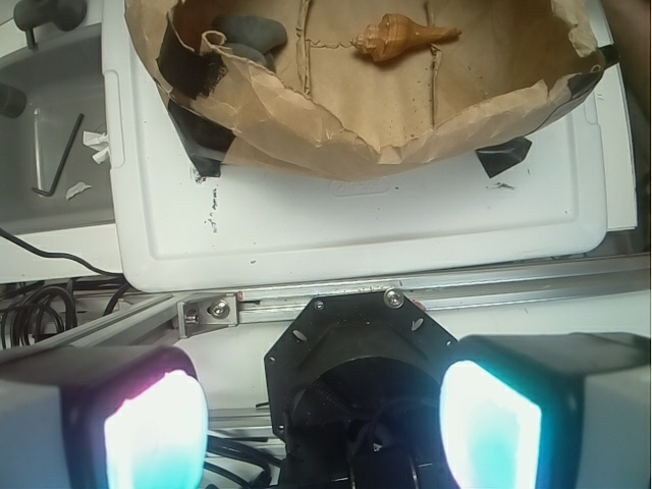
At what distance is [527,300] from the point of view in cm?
26.5

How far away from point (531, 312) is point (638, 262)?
0.377 ft

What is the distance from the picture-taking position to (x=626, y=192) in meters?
0.266

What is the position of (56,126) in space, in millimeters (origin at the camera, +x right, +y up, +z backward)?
(-237, 115, -296)

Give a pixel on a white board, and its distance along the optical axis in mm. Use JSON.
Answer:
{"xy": [358, 218], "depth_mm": 268}

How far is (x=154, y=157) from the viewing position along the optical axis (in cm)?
27.1

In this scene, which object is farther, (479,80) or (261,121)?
(479,80)

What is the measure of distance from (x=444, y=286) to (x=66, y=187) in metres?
0.343

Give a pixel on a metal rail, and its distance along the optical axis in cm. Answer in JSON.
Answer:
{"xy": [428, 293], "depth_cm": 26.6}

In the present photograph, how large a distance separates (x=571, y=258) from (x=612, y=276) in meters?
0.045

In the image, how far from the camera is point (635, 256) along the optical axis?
26.7cm

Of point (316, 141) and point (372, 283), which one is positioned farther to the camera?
point (372, 283)

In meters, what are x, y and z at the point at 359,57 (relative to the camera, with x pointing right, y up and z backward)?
(0.041, 0.157, -0.269)

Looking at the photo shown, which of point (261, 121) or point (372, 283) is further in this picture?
point (372, 283)

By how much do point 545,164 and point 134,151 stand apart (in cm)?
34.0

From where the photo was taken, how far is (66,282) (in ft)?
0.964

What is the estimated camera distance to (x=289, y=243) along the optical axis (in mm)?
268

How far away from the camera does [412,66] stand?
10.59 inches

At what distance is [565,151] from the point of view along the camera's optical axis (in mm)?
268
